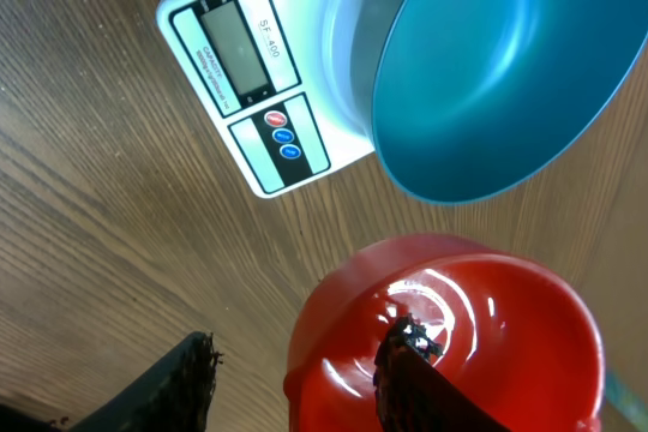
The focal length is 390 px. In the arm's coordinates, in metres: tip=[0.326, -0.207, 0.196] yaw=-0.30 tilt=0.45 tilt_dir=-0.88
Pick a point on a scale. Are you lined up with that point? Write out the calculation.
Scale: pixel (268, 76)
Going straight down, the gripper lands at: (177, 74)
Gap right in the image ≈ 0.051 m
Gap up in the image ≈ 0.000 m
Image right, in the arm's axes = (cos(yaw), sin(yaw)) = (cos(-0.30), sin(-0.30)) = (0.955, -0.296)
Image up, in the arm's axes = (-sin(yaw), cos(yaw)) = (0.296, 0.955)
Move = gap right * image right + gap up * image up = 0.051 * (0.955, -0.296) + 0.000 * (0.296, 0.955) = (0.049, -0.015) m
Goal = tip + move = (0.326, -0.207) + (0.049, -0.015) = (0.375, -0.222) m
Distance to move = sqrt(0.049^2 + (-0.015)^2) = 0.051 m
Lined up (within 0.02 m)? 0.051 >= 0.02, so no
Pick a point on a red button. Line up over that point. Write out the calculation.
Red button: pixel (276, 119)
Going straight down, the gripper lands at: (177, 74)
Gap right in the image ≈ 0.057 m
Gap up in the image ≈ -0.031 m
Image right, in the arm's axes = (cos(yaw), sin(yaw)) = (cos(-0.30), sin(-0.30)) = (0.955, -0.296)
Image up, in the arm's axes = (-sin(yaw), cos(yaw)) = (0.296, 0.955)
Move = gap right * image right + gap up * image up = 0.057 * (0.955, -0.296) + (-0.031) * (0.296, 0.955) = (0.045, -0.046) m
Goal = tip + move = (0.326, -0.207) + (0.045, -0.046) = (0.371, -0.253) m
Distance to move = sqrt(0.045^2 + (-0.046)^2) = 0.064 m
Lined up to begin with (within 0.02 m)? 0.064 >= 0.02, so no
